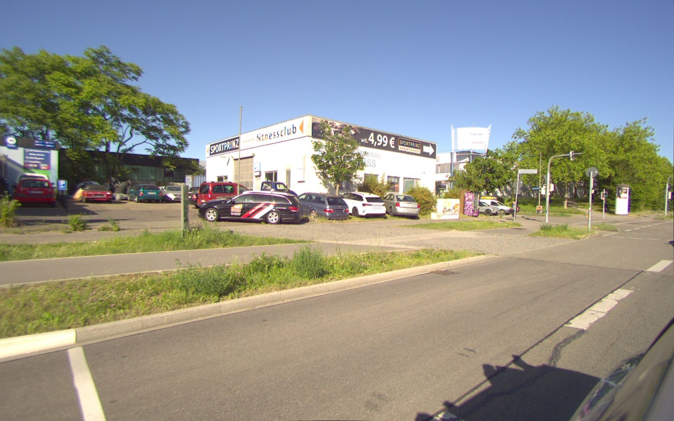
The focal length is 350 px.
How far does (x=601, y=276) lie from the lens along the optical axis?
288 inches

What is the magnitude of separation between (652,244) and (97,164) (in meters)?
48.7

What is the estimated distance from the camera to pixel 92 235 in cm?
1037

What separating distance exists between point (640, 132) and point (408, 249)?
63522 mm

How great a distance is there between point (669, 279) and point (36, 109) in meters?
39.3

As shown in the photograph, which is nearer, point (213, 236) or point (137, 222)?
point (213, 236)

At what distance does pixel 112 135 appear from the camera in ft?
107

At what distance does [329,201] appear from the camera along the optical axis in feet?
59.7

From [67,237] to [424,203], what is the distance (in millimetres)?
20135

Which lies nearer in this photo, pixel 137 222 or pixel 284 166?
pixel 137 222

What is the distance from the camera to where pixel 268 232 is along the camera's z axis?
41.5 feet

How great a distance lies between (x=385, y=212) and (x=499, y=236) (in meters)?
9.28

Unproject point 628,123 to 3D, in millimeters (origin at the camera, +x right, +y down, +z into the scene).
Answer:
(47272, -12776, 55591)

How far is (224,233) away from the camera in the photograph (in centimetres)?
1049

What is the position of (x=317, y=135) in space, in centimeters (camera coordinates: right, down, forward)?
(-100, -459, 2345)

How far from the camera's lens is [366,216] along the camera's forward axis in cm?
2032

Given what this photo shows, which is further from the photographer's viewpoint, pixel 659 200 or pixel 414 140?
pixel 659 200

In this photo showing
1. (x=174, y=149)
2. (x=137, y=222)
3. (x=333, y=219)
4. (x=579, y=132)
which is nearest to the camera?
(x=137, y=222)

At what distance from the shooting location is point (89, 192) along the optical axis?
2350 centimetres

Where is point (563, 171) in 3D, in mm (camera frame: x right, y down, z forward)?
(33123, -4899, 49852)

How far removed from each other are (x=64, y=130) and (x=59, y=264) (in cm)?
3087

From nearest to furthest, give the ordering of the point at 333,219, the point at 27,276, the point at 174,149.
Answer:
the point at 27,276 < the point at 333,219 < the point at 174,149

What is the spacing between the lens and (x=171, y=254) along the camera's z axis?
8.03 metres
